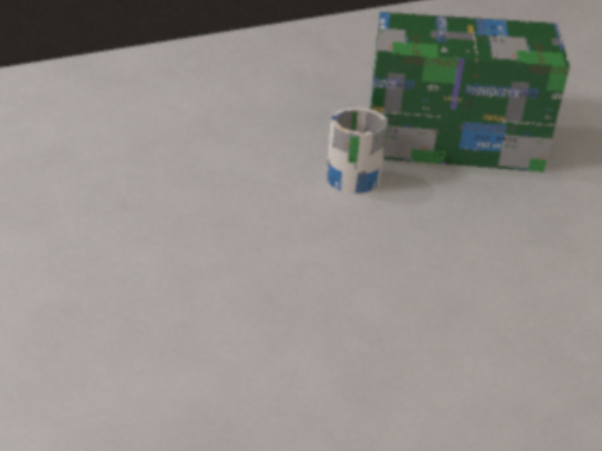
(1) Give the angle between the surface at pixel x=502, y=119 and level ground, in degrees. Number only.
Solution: 90
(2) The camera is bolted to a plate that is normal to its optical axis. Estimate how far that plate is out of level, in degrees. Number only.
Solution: 56
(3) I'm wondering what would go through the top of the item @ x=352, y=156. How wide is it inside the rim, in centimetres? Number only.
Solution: 3.2
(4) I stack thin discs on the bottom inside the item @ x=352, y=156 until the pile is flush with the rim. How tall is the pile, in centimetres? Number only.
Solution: 4.2
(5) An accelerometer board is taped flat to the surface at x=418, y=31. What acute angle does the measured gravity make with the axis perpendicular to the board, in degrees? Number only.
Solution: 0
